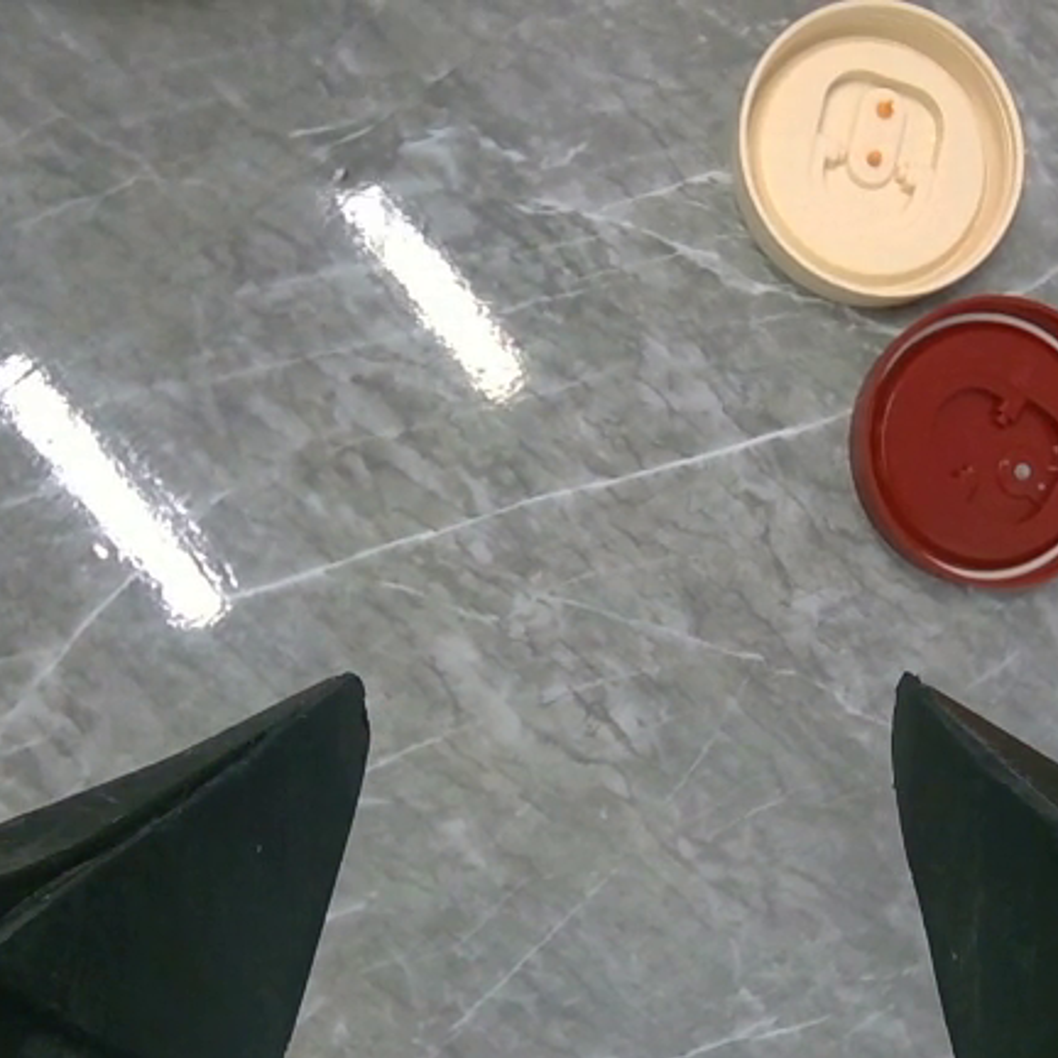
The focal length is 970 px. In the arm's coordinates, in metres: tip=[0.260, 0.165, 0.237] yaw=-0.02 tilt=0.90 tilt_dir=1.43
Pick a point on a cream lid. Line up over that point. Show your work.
Cream lid: pixel (880, 150)
Where the gripper would land: (564, 636)
Error right in the image: about 0.127 m
Error up in the image: about 0.197 m
Image right, in the arm's axes = (cos(yaw), sin(yaw)) = (cos(-0.02), sin(-0.02)) = (1.000, -0.020)
Image up, in the arm's axes = (-sin(yaw), cos(yaw)) = (0.020, 1.000)
Move = error right * image right + error up * image up = 0.127 * (1.000, -0.020) + 0.197 * (0.020, 1.000) = (0.131, 0.194) m
Target = tip + move = (0.260, 0.165) + (0.131, 0.194) = (0.391, 0.359) m
Distance to move = sqrt(0.131^2 + 0.194^2) = 0.234 m
Lined up to begin with (within 0.02 m)? 0.234 >= 0.02, so no
